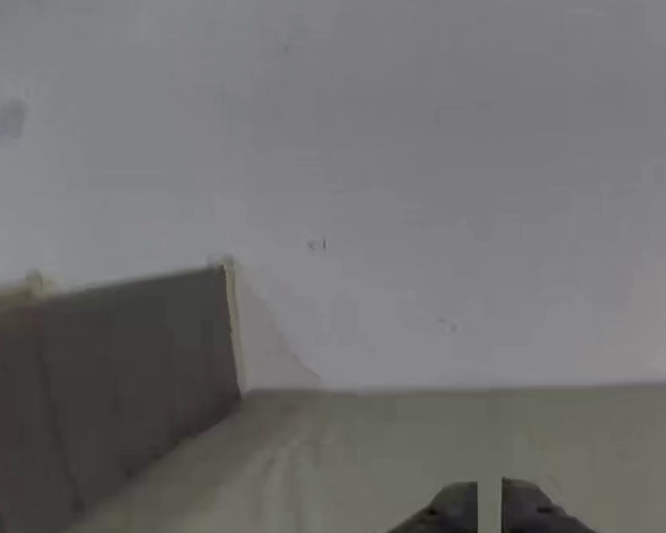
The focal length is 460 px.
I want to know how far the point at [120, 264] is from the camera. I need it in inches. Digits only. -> 56.4
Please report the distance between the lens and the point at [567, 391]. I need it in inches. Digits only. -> 38.5
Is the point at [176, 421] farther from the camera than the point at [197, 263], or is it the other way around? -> point at [197, 263]
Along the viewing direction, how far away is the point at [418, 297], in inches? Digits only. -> 44.4
